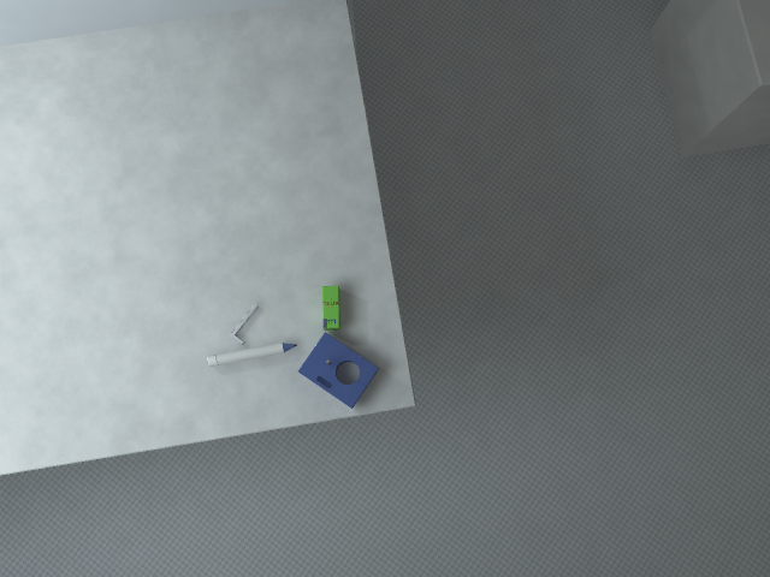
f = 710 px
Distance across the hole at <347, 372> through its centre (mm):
38
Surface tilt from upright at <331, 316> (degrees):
90
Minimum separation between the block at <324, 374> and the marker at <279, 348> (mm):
28
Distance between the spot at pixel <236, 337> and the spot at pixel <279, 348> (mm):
76
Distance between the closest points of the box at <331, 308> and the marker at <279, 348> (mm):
50
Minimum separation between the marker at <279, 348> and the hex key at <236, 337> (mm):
8
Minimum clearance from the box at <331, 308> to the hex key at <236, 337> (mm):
108
